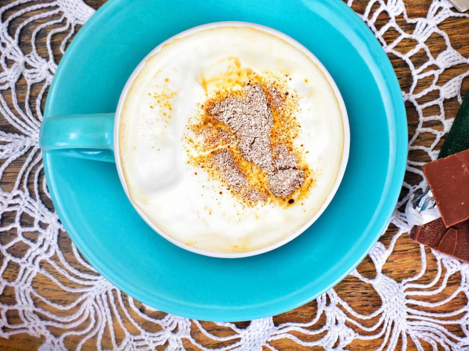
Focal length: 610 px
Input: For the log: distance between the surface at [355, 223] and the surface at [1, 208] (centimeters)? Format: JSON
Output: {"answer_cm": 16.5}
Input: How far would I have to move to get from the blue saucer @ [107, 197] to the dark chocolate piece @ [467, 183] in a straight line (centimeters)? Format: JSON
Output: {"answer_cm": 15.3}
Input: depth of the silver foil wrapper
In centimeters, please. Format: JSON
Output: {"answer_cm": 26.5}
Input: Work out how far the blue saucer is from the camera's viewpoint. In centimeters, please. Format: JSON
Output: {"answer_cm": 25.8}
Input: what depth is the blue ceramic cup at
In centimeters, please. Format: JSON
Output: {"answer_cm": 23.4}
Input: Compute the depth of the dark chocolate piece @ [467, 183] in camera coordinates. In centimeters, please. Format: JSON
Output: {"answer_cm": 25.9}
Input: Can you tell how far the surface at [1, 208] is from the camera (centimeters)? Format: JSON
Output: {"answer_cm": 28.5}
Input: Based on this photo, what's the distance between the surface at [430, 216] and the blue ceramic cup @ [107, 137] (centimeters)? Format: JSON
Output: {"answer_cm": 14.1}
